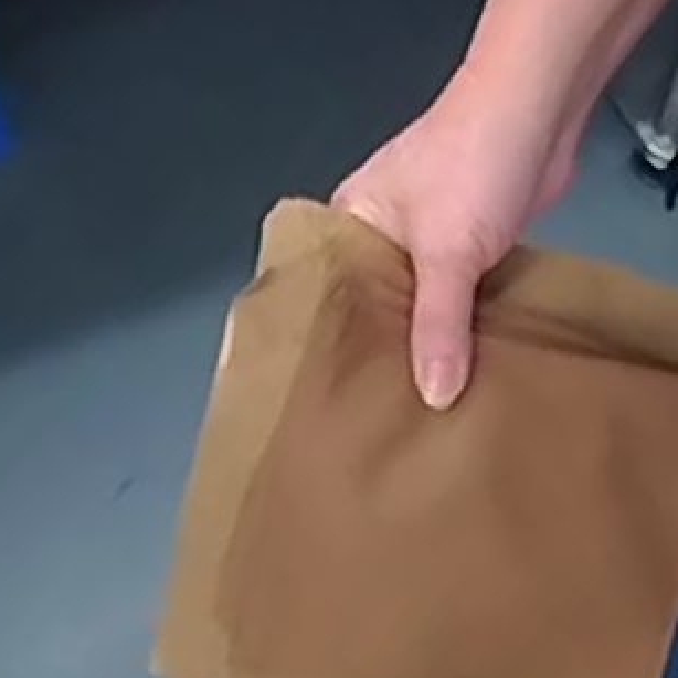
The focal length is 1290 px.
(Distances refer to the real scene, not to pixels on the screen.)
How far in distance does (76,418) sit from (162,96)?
0.416m

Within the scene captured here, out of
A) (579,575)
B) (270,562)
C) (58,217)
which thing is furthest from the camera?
(58,217)

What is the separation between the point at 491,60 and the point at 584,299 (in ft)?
0.359

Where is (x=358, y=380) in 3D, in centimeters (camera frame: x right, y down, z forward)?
(0.7, 1.5, 46.5)

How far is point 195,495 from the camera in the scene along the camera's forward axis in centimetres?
44.7

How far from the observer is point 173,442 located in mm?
1477

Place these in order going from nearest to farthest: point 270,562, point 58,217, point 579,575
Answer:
point 270,562 < point 579,575 < point 58,217

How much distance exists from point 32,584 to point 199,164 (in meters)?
0.551

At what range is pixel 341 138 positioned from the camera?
165.6 cm

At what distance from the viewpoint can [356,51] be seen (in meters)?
1.678

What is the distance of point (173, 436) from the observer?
4.867 ft

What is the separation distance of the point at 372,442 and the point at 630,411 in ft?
0.383

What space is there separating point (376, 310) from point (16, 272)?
3.631 feet

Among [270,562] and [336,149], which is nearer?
[270,562]

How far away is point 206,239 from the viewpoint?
1564mm

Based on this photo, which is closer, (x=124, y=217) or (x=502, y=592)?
(x=502, y=592)

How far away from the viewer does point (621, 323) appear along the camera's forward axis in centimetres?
52.2

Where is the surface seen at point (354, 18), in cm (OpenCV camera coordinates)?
(2.2, -40.2, 168.9)

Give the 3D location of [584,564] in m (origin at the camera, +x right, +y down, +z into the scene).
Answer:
(0.099, 0.091, 0.509)

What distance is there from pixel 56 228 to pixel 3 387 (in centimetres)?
20.2

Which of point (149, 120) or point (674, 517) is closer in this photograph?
point (674, 517)

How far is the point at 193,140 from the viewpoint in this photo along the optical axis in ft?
5.317

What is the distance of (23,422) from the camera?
57.31 inches
